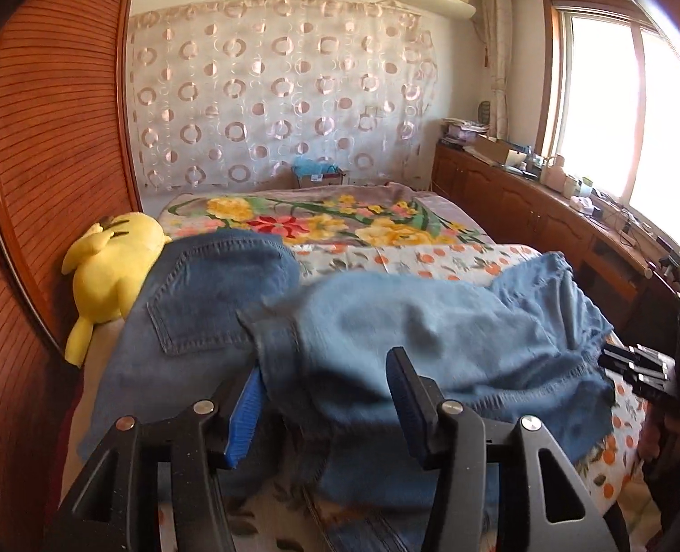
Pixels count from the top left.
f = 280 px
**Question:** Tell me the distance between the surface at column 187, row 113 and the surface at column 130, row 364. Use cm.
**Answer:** 183.1 cm

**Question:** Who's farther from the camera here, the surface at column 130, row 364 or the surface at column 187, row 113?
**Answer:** the surface at column 187, row 113

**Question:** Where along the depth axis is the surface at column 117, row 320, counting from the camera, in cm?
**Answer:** 45.3 cm

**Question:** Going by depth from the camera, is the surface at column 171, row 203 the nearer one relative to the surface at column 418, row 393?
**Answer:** no

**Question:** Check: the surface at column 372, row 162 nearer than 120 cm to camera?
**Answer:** no

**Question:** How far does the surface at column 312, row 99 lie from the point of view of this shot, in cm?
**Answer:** 156.6 cm

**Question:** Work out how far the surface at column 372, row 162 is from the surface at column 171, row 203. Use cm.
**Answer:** 140.1 cm

